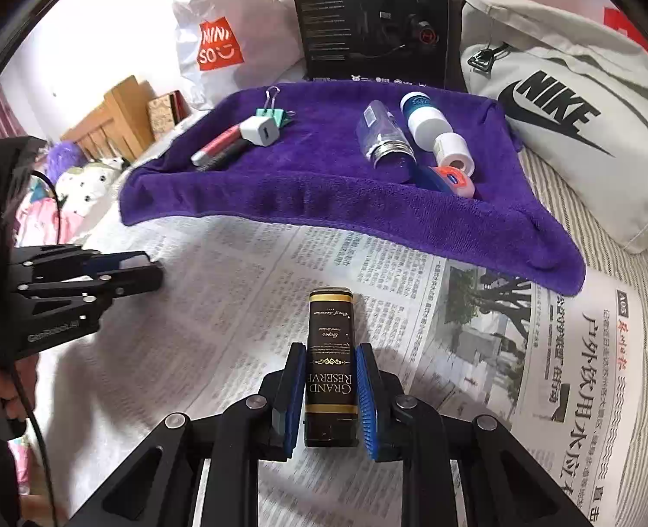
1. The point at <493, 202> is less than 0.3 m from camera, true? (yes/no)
Yes
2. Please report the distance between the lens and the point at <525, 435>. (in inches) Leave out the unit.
3.3
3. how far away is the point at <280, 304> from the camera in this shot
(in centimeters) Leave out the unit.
15.0
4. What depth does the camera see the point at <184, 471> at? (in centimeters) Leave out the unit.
4.6
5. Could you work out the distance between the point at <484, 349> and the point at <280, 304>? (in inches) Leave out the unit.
4.6
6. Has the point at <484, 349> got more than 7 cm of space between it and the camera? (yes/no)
Yes
